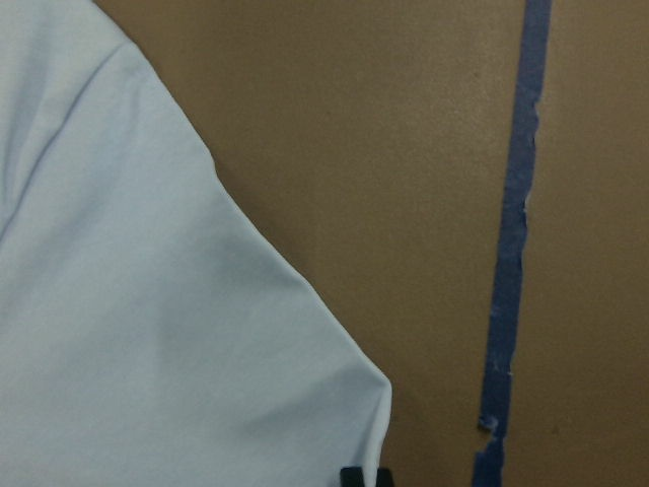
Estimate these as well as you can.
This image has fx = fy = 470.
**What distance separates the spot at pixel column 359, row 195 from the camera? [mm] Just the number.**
178

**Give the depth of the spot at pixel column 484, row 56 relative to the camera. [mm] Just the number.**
182

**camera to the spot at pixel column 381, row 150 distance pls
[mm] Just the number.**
179

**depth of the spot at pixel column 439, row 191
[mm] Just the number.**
176

